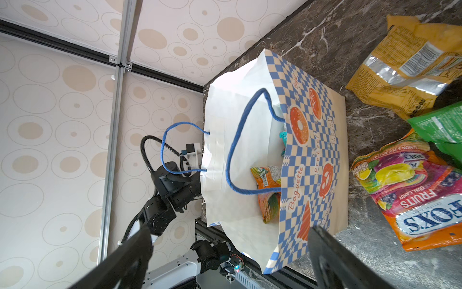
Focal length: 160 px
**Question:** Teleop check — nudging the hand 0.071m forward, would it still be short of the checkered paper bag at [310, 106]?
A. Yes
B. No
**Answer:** A.

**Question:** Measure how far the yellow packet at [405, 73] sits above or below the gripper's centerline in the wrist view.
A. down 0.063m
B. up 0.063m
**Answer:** B.

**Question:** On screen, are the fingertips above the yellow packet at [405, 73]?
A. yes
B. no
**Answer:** B.

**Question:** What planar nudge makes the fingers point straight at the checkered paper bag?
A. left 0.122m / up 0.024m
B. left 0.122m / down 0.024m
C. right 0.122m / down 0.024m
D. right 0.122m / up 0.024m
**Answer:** D.

